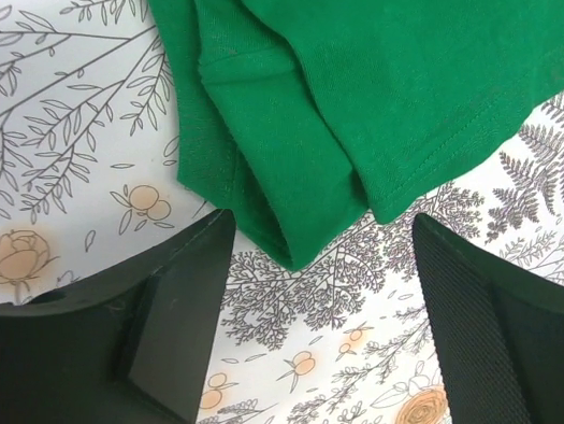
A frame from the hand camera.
Give the lateral move that would center the gripper on the green cloth at (378, 44).
The lateral offset of the green cloth at (378, 44) from the gripper fingertips is 21 mm to the right.

How far is the green cloth at (378, 44) from where the picture was taken?
From the look of it, the green cloth at (378, 44) is 149 mm from the camera.

